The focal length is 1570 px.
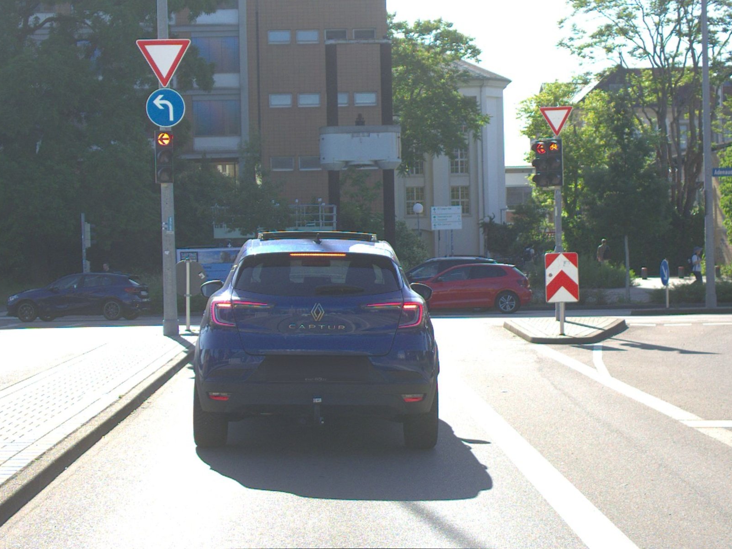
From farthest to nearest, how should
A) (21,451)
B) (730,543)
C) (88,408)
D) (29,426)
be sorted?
1. (88,408)
2. (29,426)
3. (21,451)
4. (730,543)

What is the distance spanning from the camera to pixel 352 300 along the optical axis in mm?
10916

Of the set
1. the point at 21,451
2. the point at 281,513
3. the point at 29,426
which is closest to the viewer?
the point at 281,513

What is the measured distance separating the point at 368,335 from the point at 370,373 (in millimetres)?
259

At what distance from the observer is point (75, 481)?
994 cm

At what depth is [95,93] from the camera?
62484 millimetres

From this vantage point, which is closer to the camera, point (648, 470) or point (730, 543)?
point (730, 543)

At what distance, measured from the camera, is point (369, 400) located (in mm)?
10772

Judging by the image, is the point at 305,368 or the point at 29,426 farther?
the point at 29,426

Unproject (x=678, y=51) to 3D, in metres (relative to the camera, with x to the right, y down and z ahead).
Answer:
(15.44, -10.92, 77.61)

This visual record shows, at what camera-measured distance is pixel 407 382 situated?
426 inches

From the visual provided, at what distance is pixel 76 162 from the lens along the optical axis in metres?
63.2

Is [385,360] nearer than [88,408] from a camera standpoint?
Yes

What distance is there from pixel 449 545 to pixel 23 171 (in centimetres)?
5523

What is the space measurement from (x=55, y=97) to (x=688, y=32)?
31.9 m

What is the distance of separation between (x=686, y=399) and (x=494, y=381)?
259cm

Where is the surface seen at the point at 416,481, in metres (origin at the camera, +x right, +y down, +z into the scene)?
(0.33, 1.34, 10.18)

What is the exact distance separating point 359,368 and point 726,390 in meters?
7.18

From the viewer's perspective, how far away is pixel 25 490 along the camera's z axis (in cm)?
891

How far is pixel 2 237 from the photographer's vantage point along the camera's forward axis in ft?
204

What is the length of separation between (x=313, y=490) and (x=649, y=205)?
40.4 meters

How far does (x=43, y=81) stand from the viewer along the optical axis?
198 ft

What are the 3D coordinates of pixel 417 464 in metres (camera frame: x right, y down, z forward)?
(0.36, 1.32, 10.97)
